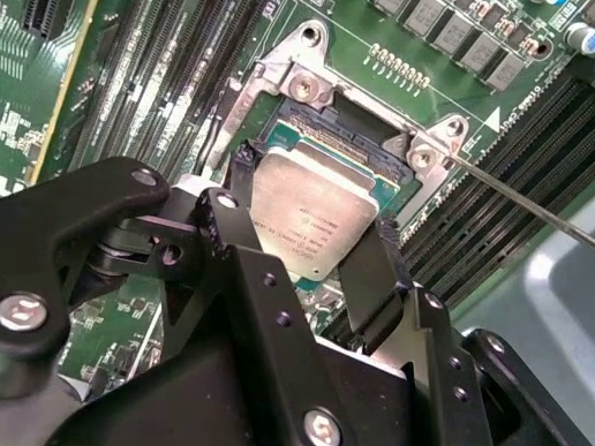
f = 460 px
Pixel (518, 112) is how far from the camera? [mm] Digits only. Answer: 150
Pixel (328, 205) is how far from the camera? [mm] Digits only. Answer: 146
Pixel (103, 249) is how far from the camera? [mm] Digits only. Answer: 97
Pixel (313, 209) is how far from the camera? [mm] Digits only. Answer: 147
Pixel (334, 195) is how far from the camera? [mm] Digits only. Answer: 144
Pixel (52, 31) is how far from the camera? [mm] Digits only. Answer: 122
